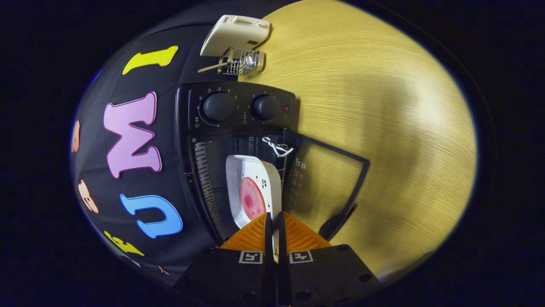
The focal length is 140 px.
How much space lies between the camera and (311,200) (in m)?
0.231

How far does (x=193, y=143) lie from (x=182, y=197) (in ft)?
1.814

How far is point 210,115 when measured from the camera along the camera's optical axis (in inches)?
5.23

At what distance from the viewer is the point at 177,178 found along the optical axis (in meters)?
0.479

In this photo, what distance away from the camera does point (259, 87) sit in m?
0.165

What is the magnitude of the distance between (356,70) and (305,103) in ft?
0.392

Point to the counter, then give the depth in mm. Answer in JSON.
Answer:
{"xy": [383, 106], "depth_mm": 133}

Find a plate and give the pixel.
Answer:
(253, 175)

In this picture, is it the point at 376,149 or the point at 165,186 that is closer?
the point at 376,149

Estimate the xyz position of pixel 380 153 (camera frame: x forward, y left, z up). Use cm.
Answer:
(15.0, -14.5, 0.3)

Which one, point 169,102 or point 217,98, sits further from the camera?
point 169,102

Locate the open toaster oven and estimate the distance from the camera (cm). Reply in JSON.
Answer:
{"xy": [238, 111], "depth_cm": 15.9}

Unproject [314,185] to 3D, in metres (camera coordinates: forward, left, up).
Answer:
(0.226, -0.066, -0.060)

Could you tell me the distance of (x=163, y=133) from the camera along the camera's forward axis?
16.09 inches

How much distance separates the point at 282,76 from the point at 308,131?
0.157m

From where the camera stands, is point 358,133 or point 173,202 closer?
point 358,133

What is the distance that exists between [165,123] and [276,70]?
48.6 cm

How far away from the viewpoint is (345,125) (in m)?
0.185

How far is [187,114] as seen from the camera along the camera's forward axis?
0.404 feet

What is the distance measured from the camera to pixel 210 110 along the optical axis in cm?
12.9
